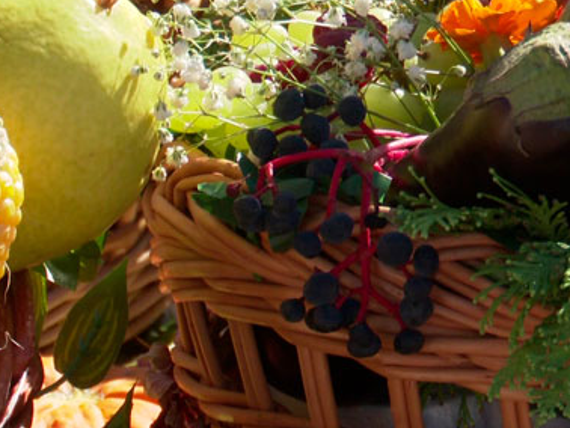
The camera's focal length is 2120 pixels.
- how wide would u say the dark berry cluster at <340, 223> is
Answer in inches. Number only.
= 2.3
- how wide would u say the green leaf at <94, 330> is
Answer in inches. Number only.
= 0.9
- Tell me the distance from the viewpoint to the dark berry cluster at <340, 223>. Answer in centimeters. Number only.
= 64.0
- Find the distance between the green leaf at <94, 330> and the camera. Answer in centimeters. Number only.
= 74.3
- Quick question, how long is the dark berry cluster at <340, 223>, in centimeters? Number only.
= 8.9
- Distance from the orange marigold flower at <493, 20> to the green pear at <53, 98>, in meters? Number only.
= 0.147
